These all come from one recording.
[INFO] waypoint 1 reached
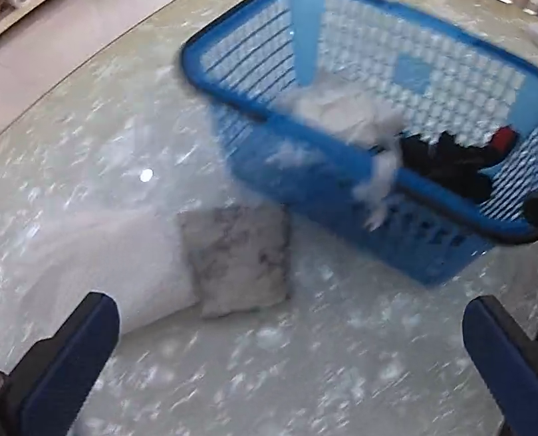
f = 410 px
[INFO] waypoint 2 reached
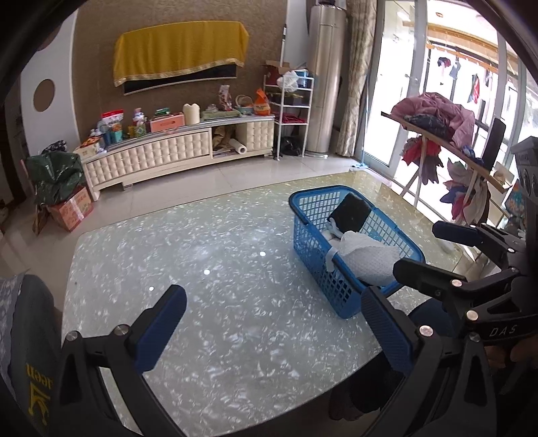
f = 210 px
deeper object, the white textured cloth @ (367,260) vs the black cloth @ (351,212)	black cloth
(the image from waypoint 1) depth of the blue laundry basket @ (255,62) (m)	0.34
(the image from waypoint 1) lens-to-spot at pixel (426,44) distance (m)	0.31
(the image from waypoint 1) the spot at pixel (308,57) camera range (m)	0.38
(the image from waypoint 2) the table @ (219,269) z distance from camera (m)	0.42
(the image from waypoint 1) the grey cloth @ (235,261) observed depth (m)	0.32
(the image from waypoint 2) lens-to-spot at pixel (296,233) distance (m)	0.43
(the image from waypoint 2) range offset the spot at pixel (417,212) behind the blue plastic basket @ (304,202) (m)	0.22
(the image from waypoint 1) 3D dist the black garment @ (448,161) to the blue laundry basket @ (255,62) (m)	0.19
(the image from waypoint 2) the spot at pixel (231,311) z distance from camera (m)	0.35
